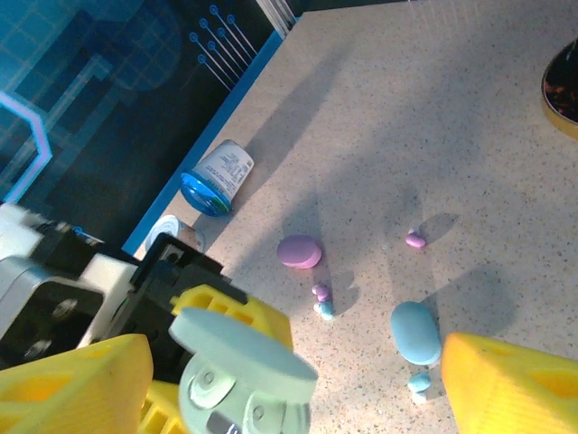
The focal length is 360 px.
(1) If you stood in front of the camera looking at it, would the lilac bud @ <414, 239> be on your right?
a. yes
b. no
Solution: b
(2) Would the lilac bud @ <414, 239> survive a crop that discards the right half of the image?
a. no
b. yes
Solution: a
